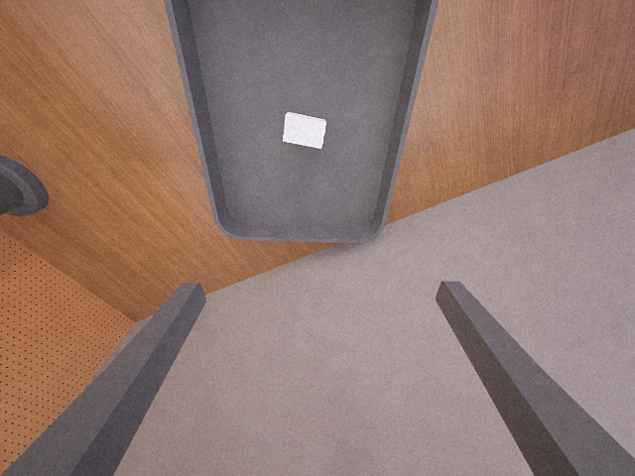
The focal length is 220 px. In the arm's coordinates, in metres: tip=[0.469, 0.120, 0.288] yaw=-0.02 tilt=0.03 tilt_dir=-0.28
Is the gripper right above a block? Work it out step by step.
Block: at (304, 130)
Where the gripper would land: (313, 153)
Offset right in the picture: about -0.011 m
Offset up in the picture: about 0.036 m
Picture right, in the arm's axes = (cos(yaw), sin(yaw)) = (cos(-0.02), sin(-0.02)) = (1.000, -0.020)
Picture up, in the arm's axes = (-sin(yaw), cos(yaw)) = (0.020, 1.000)
Move = offset right * picture right + offset up * picture up = -0.011 * (1.000, -0.020) + 0.036 * (0.020, 1.000) = (-0.010, 0.036) m
Goal = tip + move = (0.469, 0.120) + (-0.010, 0.036) = (0.459, 0.156) m
Distance to move = sqrt((-0.010)^2 + 0.036^2) = 0.037 m
Lined up (within 0.02 m)? 0.037 >= 0.02, so no
